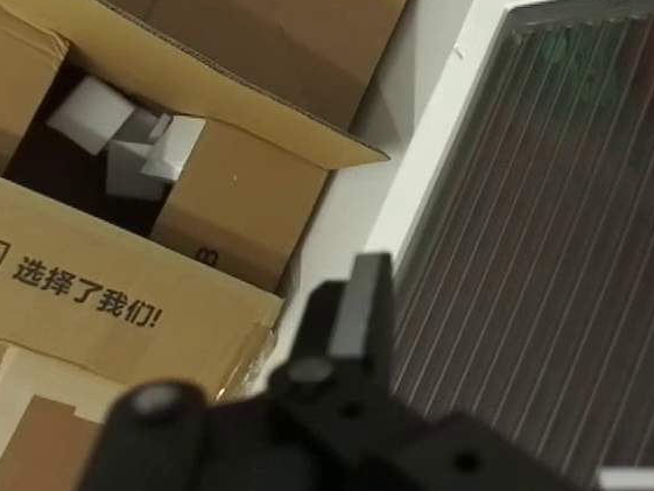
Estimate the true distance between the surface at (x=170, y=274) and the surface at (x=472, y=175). Approx. 71.8 cm
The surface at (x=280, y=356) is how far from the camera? Approx. 99.0 cm
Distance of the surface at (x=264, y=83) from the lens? Approx. 103.7 cm
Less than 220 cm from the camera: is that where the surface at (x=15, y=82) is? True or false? True
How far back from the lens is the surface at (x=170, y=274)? Approx. 98.3 cm
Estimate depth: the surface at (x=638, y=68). Approx. 24.5 cm
